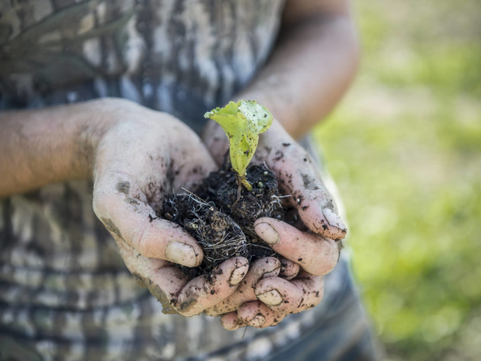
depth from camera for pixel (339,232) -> 362 millimeters
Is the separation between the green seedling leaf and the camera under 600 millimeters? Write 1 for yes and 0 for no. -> 1
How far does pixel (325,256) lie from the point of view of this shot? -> 369 millimeters
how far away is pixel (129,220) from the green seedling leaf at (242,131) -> 75 millimeters
